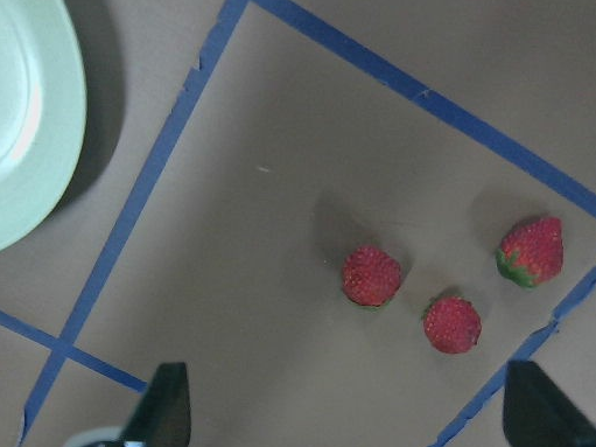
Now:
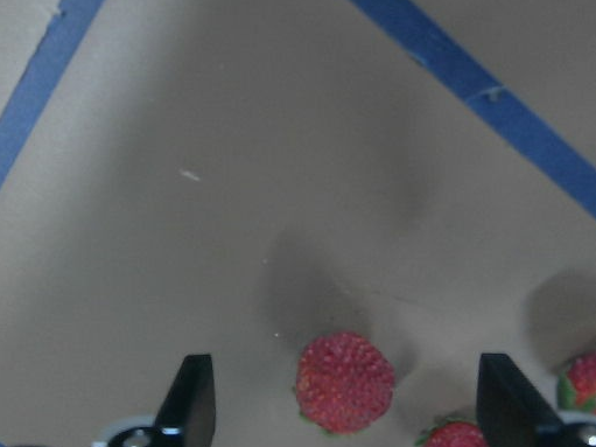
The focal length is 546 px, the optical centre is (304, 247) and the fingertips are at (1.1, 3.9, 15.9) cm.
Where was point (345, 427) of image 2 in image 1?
[376, 297]
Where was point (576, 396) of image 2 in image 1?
[505, 256]
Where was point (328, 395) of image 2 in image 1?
[364, 279]
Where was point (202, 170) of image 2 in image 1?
[270, 165]
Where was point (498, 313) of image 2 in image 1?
[454, 220]
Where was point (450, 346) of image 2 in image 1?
[430, 245]
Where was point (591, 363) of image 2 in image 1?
[511, 236]
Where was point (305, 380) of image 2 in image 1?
[348, 276]
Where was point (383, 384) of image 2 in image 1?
[394, 269]
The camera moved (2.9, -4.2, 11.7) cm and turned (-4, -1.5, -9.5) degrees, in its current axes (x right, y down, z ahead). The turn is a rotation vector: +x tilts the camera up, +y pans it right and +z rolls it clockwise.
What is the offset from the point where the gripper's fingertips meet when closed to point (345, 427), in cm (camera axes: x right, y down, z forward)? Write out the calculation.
Same point in image 1: (376, 297)
Lens distortion: small
Corrected for the turn = (376, 297) rotated by (4, 1.5, 9.5) degrees = (384, 271)
Parallax in y = 271 - 427 = -156 px
Pixels from centre = 271 - 247 = 24 px
Depth = (focal length * move down - pixels from centre * move ahead) / parallax = (546 * (-4.2) - 24 * 11.7) / (-156) = (-2293.2 - 280.8) / (-156) = -2574 / (-156) = 16.5 cm
Right of the camera = (x - centre x) * depth / focal length = (345 - 304) * 16.5 / 546 = 1.2 cm
Down from the camera = (y - centre y) * depth / focal length = (427 - 247) * 16.5 / 546 = 5.4 cm
From the fingertips = (right, down, depth) - fingertips = (1.2, 5.4, 16.5) - (1.1, 3.9, 15.9) = (0.1, 1.5, 0.6) cm
Between the fingers? maybe
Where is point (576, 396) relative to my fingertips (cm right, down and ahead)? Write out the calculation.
Same point in image 1: (505, 256)
Lens distortion: small
Corrected for the turn = (505, 256) rotated by (4, 1.5, 9.5) degrees = (520, 253)
Parallax in y = 253 - 396 = -143 px
Pixels from centre = 253 - 247 = 6 px
Depth = (focal length * move down - pixels from centre * move ahead) / parallax = (546 * (-4.2) - 6 * 11.7) / (-143) = (-2293.2 - 70.2) / (-143) = -2363.4 / (-143) = 16.5 cm
Right of the camera = (x - centre x) * depth / focal length = (576 - 304) * 16.5 / 546 = 8.2 cm
Down from the camera = (y - centre y) * depth / focal length = (396 - 247) * 16.5 / 546 = 4.5 cm
From the fingertips = (right, down, depth) - fingertips = (8.2, 4.5, 16.5) - (1.1, 3.9, 15.9) = (7.1, 0.6, 0.6) cm
Between the fingers? no
